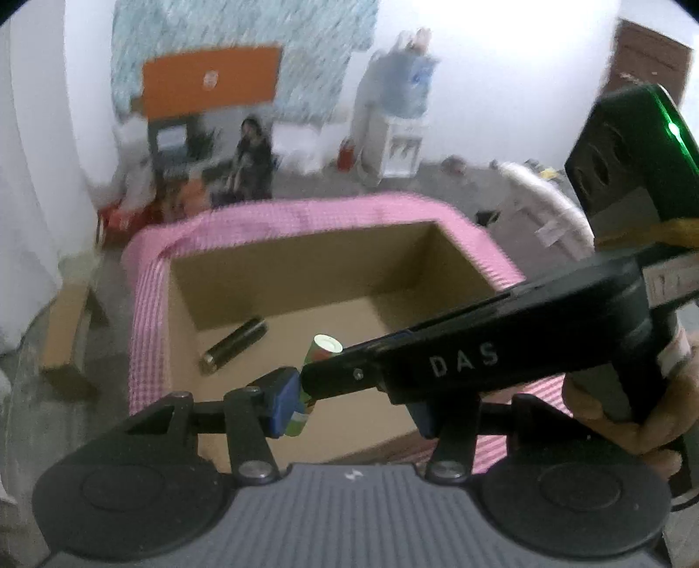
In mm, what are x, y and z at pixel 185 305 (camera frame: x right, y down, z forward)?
(-178, 9, 318)

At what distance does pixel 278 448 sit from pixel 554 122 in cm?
298.6

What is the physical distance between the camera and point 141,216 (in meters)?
1.107

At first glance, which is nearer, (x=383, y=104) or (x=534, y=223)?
(x=534, y=223)

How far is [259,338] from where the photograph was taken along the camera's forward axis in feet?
1.165

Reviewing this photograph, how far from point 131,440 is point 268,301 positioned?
0.309 m

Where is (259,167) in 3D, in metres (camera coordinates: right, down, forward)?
(-0.340, -0.479, 1.111)

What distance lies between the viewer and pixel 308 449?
284mm

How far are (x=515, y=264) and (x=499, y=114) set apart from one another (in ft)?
5.681

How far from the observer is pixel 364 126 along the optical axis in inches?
69.29

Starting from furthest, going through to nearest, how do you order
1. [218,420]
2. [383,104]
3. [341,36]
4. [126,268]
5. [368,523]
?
[383,104] → [341,36] → [126,268] → [218,420] → [368,523]

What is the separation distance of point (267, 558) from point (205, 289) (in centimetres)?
31.6

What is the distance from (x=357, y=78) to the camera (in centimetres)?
153.5

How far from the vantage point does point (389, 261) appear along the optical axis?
39.5cm

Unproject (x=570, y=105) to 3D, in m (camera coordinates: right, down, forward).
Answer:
(1.885, -1.643, 1.948)

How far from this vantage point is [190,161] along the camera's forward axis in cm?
95.9

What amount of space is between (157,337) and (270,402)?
313 mm

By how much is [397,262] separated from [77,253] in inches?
57.21

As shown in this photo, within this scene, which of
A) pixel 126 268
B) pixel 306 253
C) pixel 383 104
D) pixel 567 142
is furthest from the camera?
pixel 567 142

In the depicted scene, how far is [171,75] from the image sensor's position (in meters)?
0.702

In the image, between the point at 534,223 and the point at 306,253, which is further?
the point at 534,223

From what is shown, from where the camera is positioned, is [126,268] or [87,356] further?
[87,356]

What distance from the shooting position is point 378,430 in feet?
1.004
